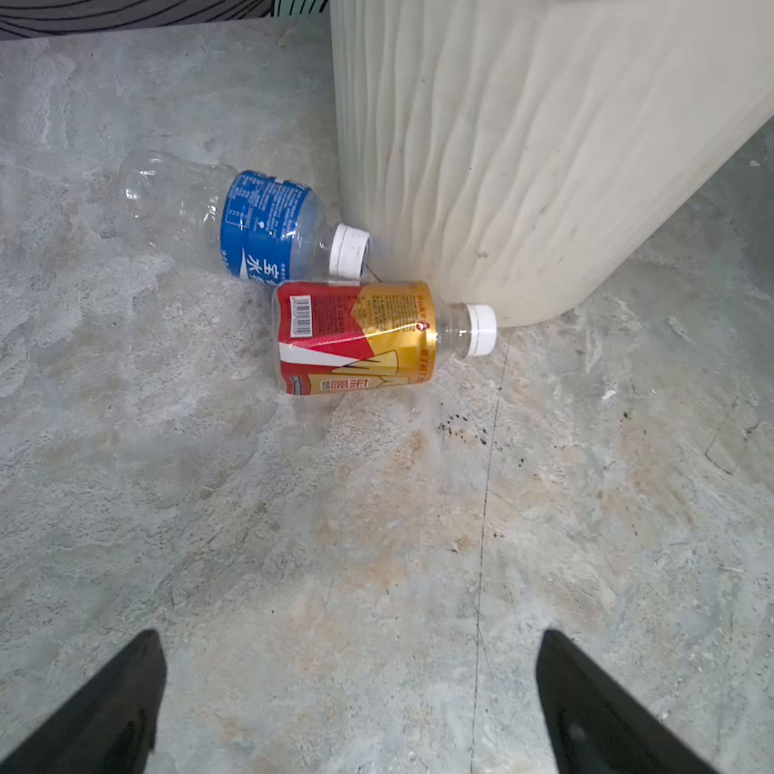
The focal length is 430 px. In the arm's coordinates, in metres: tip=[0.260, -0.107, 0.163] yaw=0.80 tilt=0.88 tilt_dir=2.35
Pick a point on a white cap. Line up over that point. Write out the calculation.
White cap: pixel (482, 313)
Going straight down, the gripper lands at: (339, 620)
Gap right in the image ≈ 0.084 m
Gap up in the image ≈ 0.157 m
Image right, in the arm's axes = (cos(yaw), sin(yaw)) = (cos(0.80), sin(0.80)) = (0.697, 0.717)
Image up, in the arm's axes = (-sin(yaw), cos(yaw)) = (-0.717, 0.697)
Move = gap right · image right + gap up · image up = 0.084 · (0.697, 0.717) + 0.157 · (-0.717, 0.697) = (-0.054, 0.170) m
Goal = tip + move = (0.260, -0.107) + (-0.054, 0.170) = (0.206, 0.063) m
Length of the move = √((-0.054)² + 0.170²) = 0.178 m
Already lined up (within 0.02 m)? 0.178 ≥ 0.02, so no
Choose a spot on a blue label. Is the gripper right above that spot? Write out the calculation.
Blue label: pixel (262, 202)
Going straight down, the gripper lands at: (339, 620)
Gap right in the image ≈ -0.048 m
Gap up in the image ≈ 0.214 m
Image right, in the arm's axes = (cos(yaw), sin(yaw)) = (cos(0.80), sin(0.80)) = (0.697, 0.717)
Image up, in the arm's axes = (-sin(yaw), cos(yaw)) = (-0.717, 0.697)
Move = gap right · image right + gap up · image up = -0.048 · (0.697, 0.717) + 0.214 · (-0.717, 0.697) = (-0.187, 0.115) m
Goal = tip + move = (0.260, -0.107) + (-0.187, 0.115) = (0.073, 0.008) m
Length of the move = √((-0.187)² + 0.115²) = 0.220 m
Lined up (within 0.02 m)? 0.220 ≥ 0.02, so no
